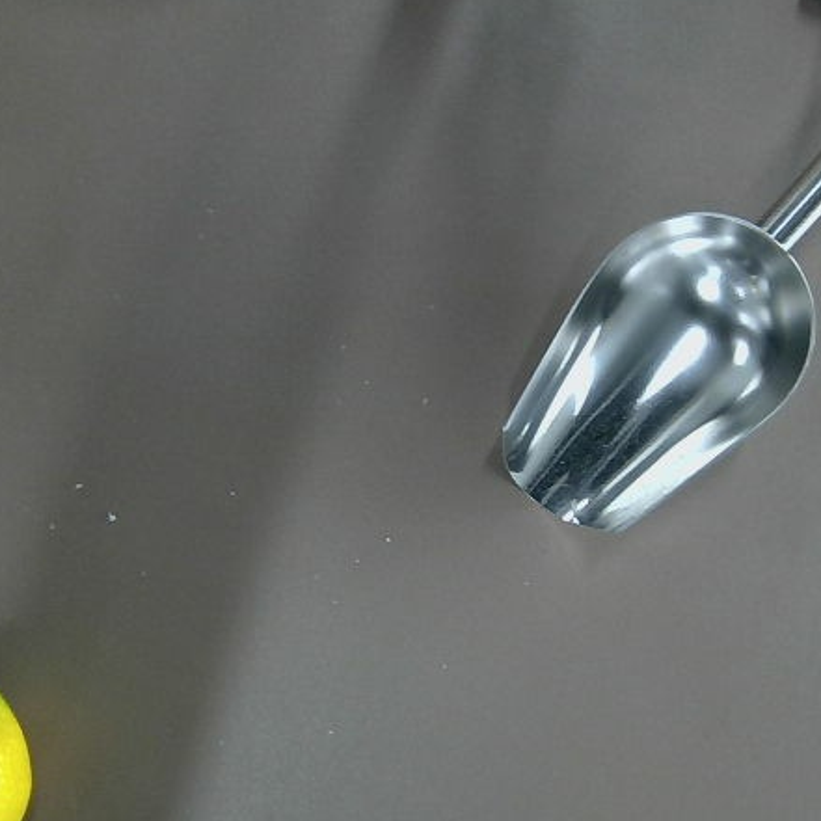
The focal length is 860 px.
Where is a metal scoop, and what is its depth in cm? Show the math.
Pixel: (659, 369)
Endpoints: (668, 217), (801, 376)
Size in pixels = √((801 - 668)² + (376 - 217)²) = 207 px
Real size ≈ 8.7 cm
Depth = focal length · real size / size in pixels = 860 · 8.7 / 207 = 36.1 cm
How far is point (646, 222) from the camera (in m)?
0.400
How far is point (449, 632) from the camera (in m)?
0.383
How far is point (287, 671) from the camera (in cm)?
37.4
